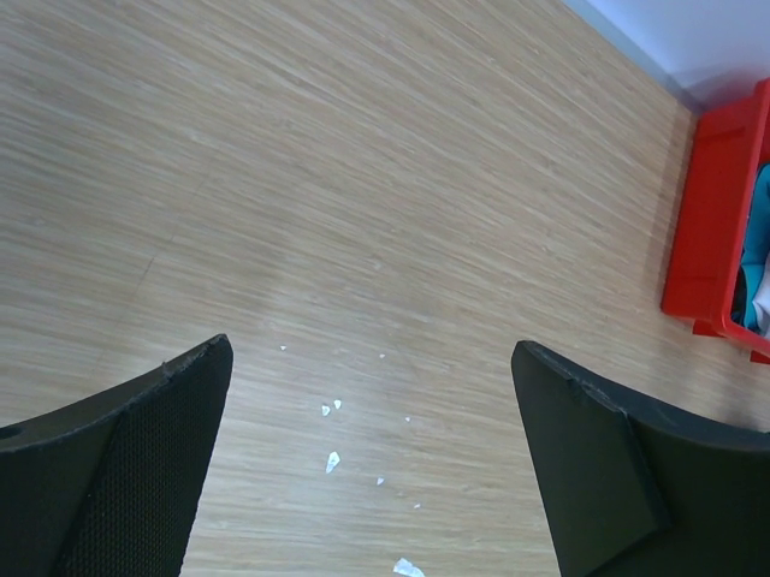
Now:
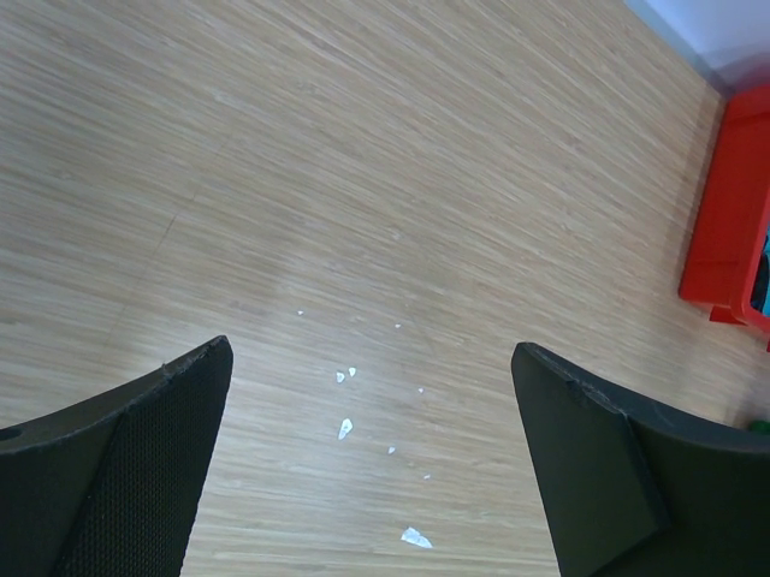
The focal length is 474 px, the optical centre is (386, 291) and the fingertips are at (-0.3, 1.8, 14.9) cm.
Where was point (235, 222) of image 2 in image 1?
[214, 261]
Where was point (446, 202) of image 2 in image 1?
[427, 230]
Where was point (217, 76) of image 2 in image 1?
[192, 116]
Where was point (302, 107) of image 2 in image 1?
[279, 143]
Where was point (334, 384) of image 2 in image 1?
[319, 417]
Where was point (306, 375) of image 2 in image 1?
[290, 410]
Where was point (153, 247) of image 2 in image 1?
[131, 289]
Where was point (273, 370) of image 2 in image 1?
[257, 407]
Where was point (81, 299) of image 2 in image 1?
[58, 346]
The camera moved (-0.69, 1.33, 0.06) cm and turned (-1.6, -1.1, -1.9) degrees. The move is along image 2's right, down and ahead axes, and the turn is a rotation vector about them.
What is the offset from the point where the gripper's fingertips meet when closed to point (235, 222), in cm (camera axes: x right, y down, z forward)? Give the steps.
Match in image 1: (214, 261)
Lens distortion: small
Corrected for the turn = (214, 261) rotated by (1.6, 1.1, 1.9) degrees = (225, 242)
Parallax in y = 242 - 222 = 20 px
Pixels from centre = 242 - 291 = -49 px
Depth = (focal length × move down - pixels from centre × move ahead) / parallax = (474 × 1.33 - (-49) × 0.06) / 20 = (630.42 - (-2.94)) / 20 = 633.36 / 20 = 31.7 cm
Right of the camera = (x - centre x) × depth / focal length = (235 - 386) × 31.7 / 474 = -10.1 cm
Down from the camera = (y - centre y) × depth / focal length = (222 - 291) × 31.7 / 474 = -4.6 cm
From the fingertips = (right, down, depth) - fingertips = (-10.1, -4.6, 31.7) - (-0.3, 1.8, 14.9) = (-9.8, -6.4, 16.8) cm
Would closing now pinch that exact spot? no
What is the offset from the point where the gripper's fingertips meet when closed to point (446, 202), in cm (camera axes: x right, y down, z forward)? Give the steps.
Match in image 1: (427, 230)
Lens distortion: small
Corrected for the turn = (427, 230) rotated by (1.6, 1.1, 1.9) degrees = (439, 218)
Parallax in y = 218 - 202 = 16 px
Pixels from centre = 218 - 291 = -73 px
Depth = (focal length × move down - pixels from centre × move ahead) / parallax = (474 × 1.33 - (-73) × 0.06) / 16 = (630.42 - (-4.38)) / 16 = 634.8 / 16 = 39.7 cm
Right of the camera = (x - centre x) × depth / focal length = (446 - 386) × 39.7 / 474 = 5.0 cm
Down from the camera = (y - centre y) × depth / focal length = (202 - 291) × 39.7 / 474 = -7.5 cm
From the fingertips = (right, down, depth) - fingertips = (5.0, -7.5, 39.7) - (-0.3, 1.8, 14.9) = (5.3, -9.3, 24.8) cm
Would closing now pinch that exact spot? no
